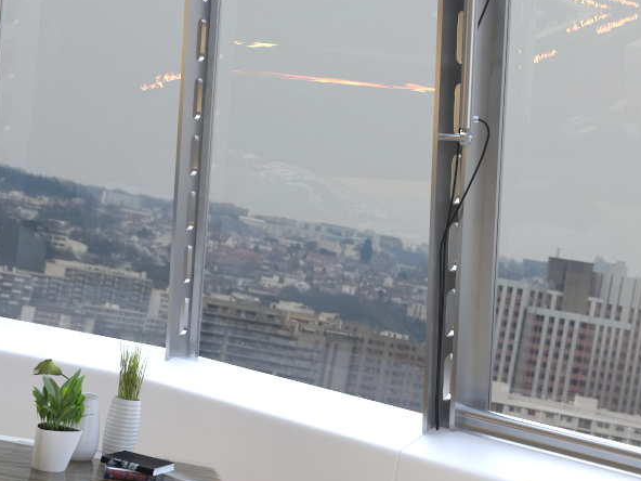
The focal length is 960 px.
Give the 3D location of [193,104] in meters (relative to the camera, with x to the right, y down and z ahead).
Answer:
(-0.67, -0.72, 5.09)

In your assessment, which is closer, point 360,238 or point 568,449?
point 568,449

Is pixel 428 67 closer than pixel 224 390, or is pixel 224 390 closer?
pixel 428 67

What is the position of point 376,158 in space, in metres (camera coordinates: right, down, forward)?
(0.26, -0.38, 4.51)

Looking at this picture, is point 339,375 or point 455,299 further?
point 339,375

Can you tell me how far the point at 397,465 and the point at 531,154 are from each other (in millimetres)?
1420

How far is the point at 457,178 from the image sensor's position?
4225 millimetres

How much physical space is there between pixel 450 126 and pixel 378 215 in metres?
0.70

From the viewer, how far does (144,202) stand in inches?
207

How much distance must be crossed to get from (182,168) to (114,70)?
68 centimetres

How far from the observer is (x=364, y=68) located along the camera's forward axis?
14.7ft

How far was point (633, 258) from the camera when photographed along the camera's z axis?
12.6 feet

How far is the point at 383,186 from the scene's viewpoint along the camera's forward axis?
4.51 meters

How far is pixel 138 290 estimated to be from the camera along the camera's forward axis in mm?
5384

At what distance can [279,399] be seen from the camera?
15.1ft

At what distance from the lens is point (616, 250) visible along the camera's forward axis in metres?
3.88

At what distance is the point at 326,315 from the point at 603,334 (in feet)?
4.67

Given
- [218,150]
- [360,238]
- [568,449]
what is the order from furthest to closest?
[218,150] → [360,238] → [568,449]

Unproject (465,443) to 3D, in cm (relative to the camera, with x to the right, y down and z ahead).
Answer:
(62, 86, 408)

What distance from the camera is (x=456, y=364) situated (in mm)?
4139

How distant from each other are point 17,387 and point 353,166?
207 cm

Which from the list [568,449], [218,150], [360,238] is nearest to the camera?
[568,449]

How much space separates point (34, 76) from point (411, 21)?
2.13 m
